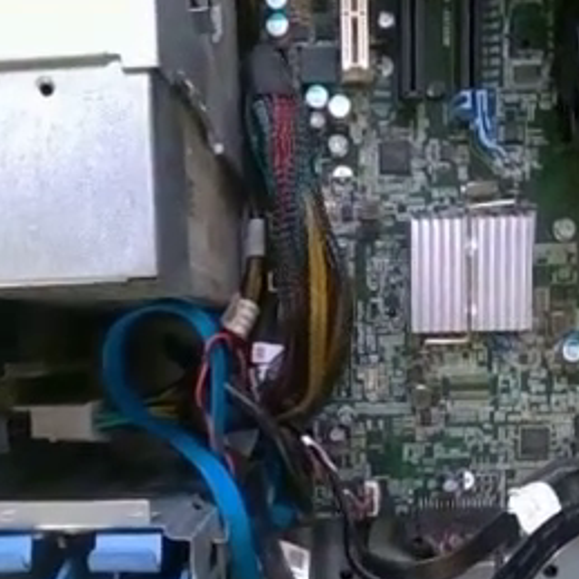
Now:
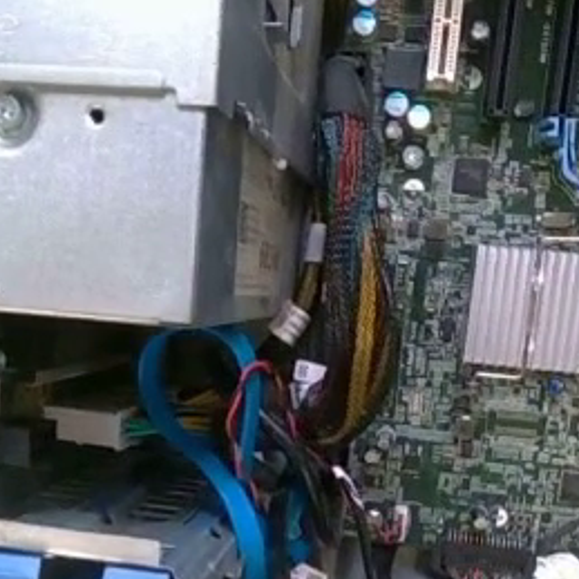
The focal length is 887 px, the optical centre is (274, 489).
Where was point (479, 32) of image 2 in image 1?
[385, 21]
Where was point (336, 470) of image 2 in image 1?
[305, 439]
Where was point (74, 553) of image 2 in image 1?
[65, 525]
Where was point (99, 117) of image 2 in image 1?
[48, 90]
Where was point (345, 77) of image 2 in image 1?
[268, 63]
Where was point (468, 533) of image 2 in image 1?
[438, 499]
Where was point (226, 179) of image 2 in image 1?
[172, 149]
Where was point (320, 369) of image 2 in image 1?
[277, 348]
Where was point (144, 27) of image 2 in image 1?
[82, 1]
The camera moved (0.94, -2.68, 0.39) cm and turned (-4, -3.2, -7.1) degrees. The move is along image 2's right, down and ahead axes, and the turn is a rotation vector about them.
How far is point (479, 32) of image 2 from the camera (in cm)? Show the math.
Match in image 1: (385, 21)
Lens distortion: small
Corrected for the turn = (385, 21) rotated by (4, 3.2, 7.1) degrees = (505, -45)
Shift in y = -45 - 32 = -77 px
Pixels from centre = -45 - 489 = -534 px
Depth = (focal length × move down - pixels from centre × move ahead) / shift = (887 × (-2.68) - (-534) × 0.39) / (-77) = (-2377.16 - (-208.26)) / (-77) = -2168.9 / (-77) = 28.2 cm
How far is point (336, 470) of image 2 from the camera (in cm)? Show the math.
Match in image 1: (305, 439)
Lens distortion: small
Corrected for the turn = (305, 439) rotated by (4, 3.2, 7.1) degrees = (365, 384)
Shift in y = 384 - 470 = -86 px
Pixels from centre = 384 - 489 = -105 px
Depth = (focal length × move down - pixels from centre × move ahead) / shift = (887 × (-2.68) - (-105) × 0.39) / (-86) = (-2377.16 - (-40.95)) / (-86) = -2336.21 / (-86) = 27.2 cm
